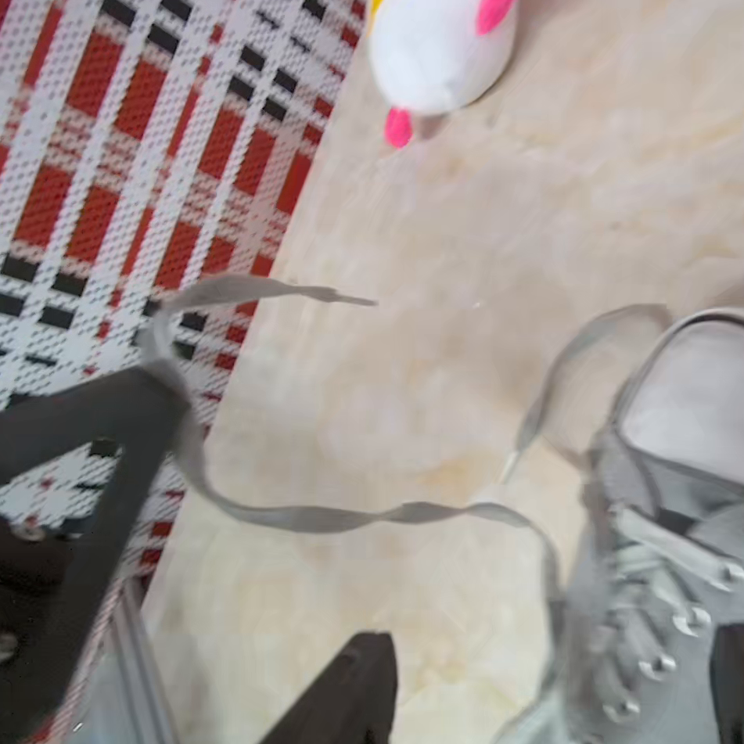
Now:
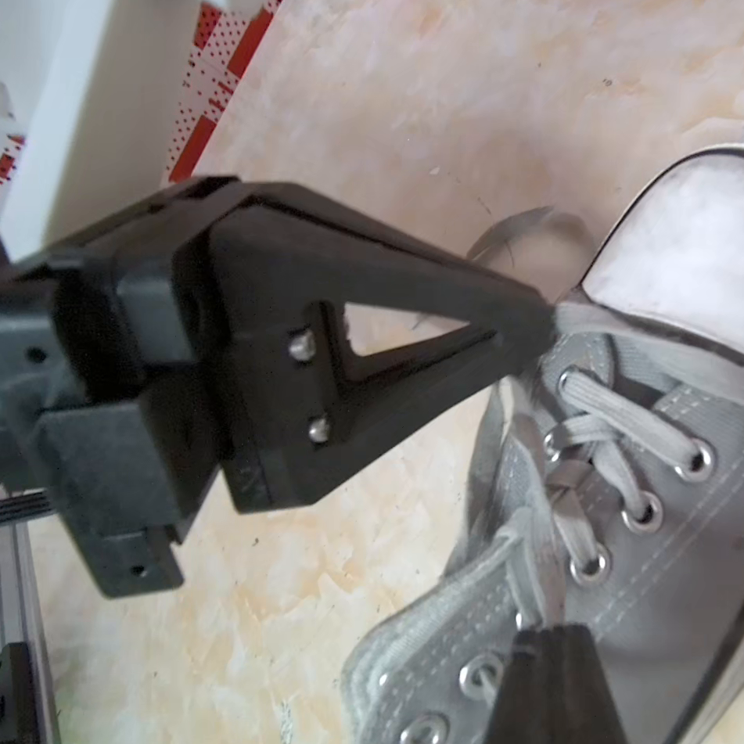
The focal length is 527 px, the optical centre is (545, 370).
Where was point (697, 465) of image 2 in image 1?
[728, 578]
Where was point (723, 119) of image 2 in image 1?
[717, 257]
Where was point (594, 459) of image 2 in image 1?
[649, 581]
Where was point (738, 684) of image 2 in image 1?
out of view
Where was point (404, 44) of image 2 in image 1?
[434, 190]
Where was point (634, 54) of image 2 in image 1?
[635, 200]
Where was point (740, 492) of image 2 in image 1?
out of view
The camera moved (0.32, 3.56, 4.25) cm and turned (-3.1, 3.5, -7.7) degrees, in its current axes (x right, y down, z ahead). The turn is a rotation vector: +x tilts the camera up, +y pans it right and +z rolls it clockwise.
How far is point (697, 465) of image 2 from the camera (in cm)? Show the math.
Match in image 1: (728, 578)
Lens distortion: small, but non-square pixels can throw off triangulation
Depth by eye ≈ 12.3 cm
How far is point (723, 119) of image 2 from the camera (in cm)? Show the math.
Match in image 1: (717, 257)
Lens distortion: small, but non-square pixels can throw off triangulation
Depth by eye ≈ 18.8 cm
